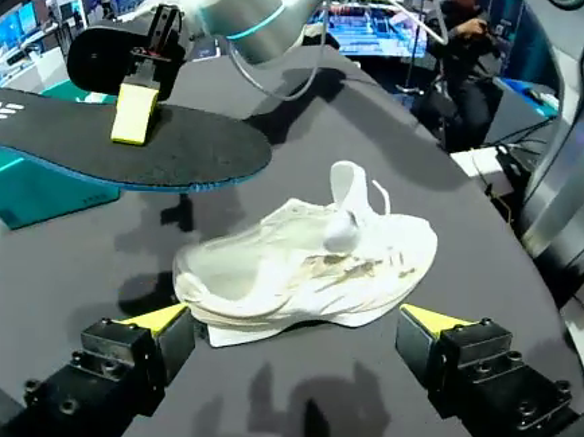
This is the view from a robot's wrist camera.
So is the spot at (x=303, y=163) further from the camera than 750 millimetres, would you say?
No
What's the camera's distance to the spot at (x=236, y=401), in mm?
Around 240 millimetres
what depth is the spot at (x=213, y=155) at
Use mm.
Around 170 millimetres
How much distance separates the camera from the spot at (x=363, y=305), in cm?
Around 26.8 centimetres
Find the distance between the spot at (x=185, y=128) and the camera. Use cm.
Around 17.8 centimetres
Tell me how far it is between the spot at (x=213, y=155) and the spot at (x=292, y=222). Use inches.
Around 4.2 inches
